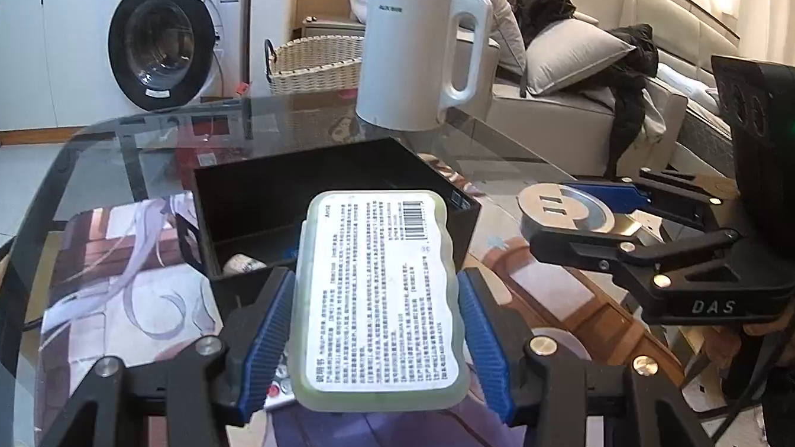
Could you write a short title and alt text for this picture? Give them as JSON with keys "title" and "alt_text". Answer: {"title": "Gripper at Work Over a Glass Table", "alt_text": "A black gripper with blue pads holds a pale green case with a printed label above a glass table, with an open black box, a white pitcher and a second gripper nearby."}
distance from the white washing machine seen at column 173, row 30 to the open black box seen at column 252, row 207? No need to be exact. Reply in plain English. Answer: The distance separating the white washing machine seen at column 173, row 30 and the open black box seen at column 252, row 207 is roughly 1266mm.
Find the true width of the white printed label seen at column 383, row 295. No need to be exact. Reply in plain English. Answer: A grasp on the white printed label seen at column 383, row 295 requires a jaw opening of about 42mm.
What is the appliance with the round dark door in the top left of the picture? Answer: A washing machine
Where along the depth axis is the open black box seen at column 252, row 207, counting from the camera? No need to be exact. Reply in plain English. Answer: The open black box seen at column 252, row 207 lies at roughly 281mm from the camera.
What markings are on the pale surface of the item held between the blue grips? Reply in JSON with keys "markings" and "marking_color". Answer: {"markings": "rows of small printed text and a barcode", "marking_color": "black"}
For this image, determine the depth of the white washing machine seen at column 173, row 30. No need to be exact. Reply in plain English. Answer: The white washing machine seen at column 173, row 30 is at a depth of 1155mm.
